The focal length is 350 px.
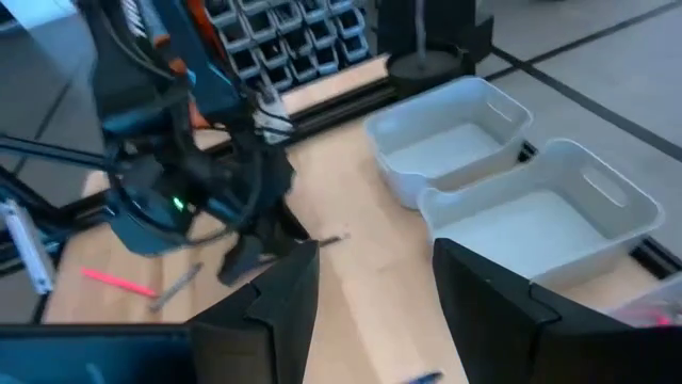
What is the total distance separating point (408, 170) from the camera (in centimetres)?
52.5

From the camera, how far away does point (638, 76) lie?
176.4 cm

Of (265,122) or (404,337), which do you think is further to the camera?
(265,122)

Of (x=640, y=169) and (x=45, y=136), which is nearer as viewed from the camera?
(x=640, y=169)

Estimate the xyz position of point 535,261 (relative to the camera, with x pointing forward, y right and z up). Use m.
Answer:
(0.385, 0.217, -0.076)

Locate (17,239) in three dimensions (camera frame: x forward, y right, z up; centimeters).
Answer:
(52.6, -50.0, -7.0)

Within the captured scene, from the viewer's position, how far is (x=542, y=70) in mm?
1968

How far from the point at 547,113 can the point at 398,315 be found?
1.74 meters

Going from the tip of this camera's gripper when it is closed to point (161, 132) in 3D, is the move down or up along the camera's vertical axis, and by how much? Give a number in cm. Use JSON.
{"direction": "up", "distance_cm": 7.6}

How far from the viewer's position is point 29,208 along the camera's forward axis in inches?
21.63

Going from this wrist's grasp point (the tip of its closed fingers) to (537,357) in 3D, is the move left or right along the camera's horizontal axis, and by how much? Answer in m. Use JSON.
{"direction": "right", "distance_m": 0.023}

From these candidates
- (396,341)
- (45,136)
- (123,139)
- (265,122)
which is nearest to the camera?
(123,139)

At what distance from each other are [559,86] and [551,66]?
211 millimetres

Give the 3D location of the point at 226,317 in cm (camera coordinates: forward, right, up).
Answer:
(6.0, -2.0, -2.1)

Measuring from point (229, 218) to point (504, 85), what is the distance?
6.569ft

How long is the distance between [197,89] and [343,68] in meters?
1.92

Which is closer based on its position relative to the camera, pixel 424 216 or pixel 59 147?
pixel 424 216

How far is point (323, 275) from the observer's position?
439 mm

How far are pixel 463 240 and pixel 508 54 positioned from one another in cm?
216.5

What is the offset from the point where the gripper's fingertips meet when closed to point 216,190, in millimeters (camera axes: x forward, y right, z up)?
(251, -142, 22)

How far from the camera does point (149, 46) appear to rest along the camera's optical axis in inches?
13.16

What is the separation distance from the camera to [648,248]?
351 millimetres

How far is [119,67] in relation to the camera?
31.0cm

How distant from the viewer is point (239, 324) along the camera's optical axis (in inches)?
2.23

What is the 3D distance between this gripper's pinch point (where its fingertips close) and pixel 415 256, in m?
0.33

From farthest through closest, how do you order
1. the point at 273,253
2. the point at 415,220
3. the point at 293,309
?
the point at 415,220 > the point at 273,253 > the point at 293,309
